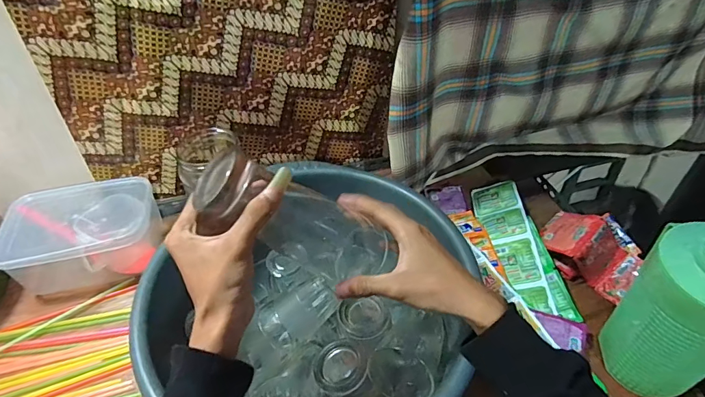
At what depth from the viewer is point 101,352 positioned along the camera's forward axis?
558 mm

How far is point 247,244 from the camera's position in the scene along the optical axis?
1.026 feet

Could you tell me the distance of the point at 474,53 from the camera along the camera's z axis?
1.862 ft

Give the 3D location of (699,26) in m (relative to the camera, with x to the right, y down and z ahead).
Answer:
(0.531, -0.264, 0.659)

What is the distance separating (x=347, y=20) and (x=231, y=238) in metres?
0.422

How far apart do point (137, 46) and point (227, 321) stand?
425 millimetres

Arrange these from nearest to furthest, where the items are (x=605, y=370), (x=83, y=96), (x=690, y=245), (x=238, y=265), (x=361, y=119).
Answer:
(x=238, y=265), (x=690, y=245), (x=605, y=370), (x=83, y=96), (x=361, y=119)

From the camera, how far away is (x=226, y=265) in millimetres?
310

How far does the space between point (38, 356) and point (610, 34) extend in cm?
89.4

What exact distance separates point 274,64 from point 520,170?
469 millimetres

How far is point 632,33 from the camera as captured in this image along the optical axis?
62.8cm

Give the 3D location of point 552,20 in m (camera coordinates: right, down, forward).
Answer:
(0.265, -0.235, 0.570)

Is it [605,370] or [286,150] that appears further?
[286,150]

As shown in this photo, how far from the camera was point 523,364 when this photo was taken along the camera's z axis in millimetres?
332

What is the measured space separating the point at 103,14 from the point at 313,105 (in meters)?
0.303

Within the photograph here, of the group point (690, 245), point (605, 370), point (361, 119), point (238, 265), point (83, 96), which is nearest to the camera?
point (238, 265)

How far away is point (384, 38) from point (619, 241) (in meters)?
0.451

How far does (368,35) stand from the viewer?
2.097ft

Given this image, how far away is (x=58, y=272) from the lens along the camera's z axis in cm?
63.7

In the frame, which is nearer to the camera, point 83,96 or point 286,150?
point 83,96

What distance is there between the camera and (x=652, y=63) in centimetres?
68.8

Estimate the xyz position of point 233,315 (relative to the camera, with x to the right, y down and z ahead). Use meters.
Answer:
(-0.087, 0.085, 0.314)

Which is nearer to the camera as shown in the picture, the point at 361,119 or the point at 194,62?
the point at 194,62
